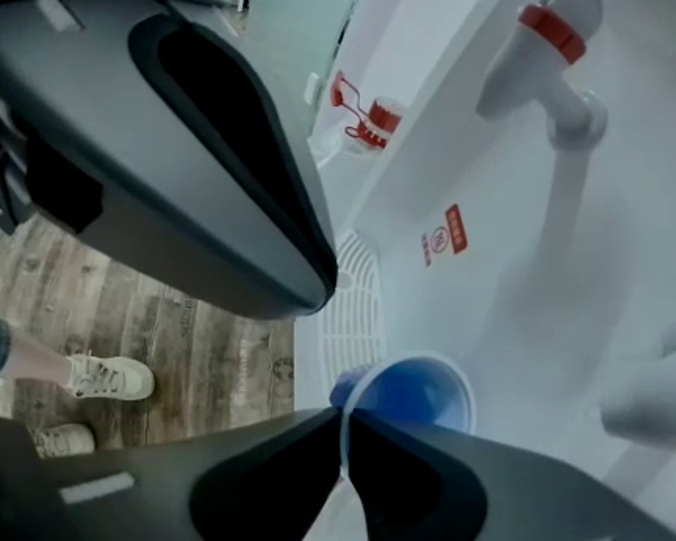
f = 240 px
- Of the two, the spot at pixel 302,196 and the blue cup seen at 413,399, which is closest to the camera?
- the spot at pixel 302,196
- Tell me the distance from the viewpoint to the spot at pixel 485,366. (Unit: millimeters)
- 104 millimeters
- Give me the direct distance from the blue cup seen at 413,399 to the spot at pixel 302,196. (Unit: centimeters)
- 12.9 centimeters
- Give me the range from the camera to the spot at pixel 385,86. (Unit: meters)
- 0.475 meters
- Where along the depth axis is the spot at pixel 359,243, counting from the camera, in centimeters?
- 24.9 centimeters
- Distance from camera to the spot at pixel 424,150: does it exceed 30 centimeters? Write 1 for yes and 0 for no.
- 0
